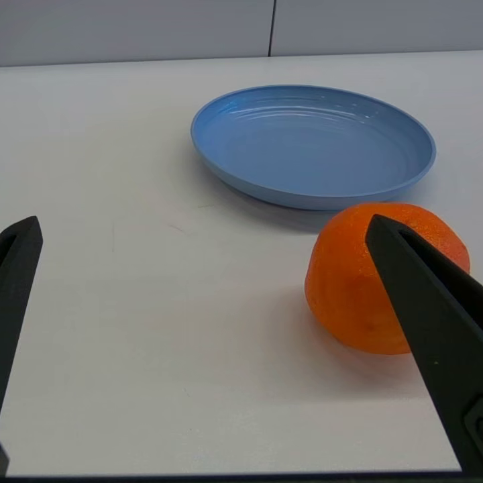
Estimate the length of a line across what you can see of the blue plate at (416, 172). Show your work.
True span ≈ 19.2 cm
Edges: (192, 142), (435, 154)
Span in pixels = √((435 − 192)² + (154 − 142)²) = 243 px
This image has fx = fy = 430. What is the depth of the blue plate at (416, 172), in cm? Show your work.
Distance from the camera = focal length × true span / span in pixels = 430 × 19.2 / 243 = 34.0 cm
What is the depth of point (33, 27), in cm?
56.1
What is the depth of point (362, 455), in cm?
19.5
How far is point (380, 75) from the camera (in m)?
0.533
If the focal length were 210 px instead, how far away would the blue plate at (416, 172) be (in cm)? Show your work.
Distance from the camera = focal length × true span / span in pixels = 210 × 19.2 / 243 = 16.6 cm
